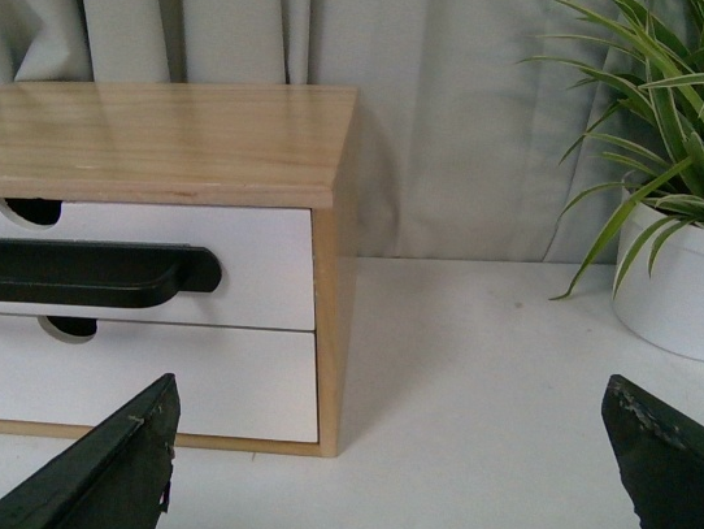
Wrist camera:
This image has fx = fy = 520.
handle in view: Yes.
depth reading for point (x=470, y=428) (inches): 16
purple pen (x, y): Not found.
